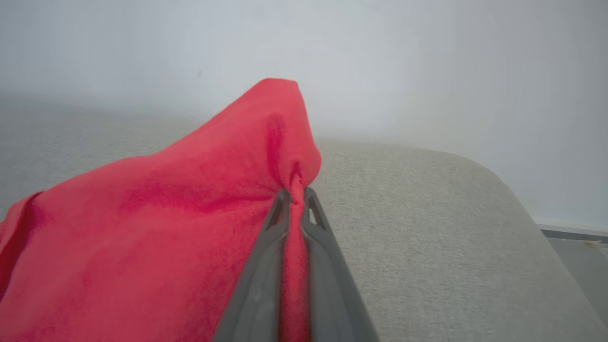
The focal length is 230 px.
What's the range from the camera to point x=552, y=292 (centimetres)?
17.7 cm
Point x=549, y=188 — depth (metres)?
0.512 m
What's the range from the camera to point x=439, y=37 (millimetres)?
338 mm
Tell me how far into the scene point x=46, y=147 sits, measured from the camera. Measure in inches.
9.2 in
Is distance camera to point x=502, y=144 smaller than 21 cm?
No
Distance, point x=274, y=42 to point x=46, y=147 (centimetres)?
31.9 cm
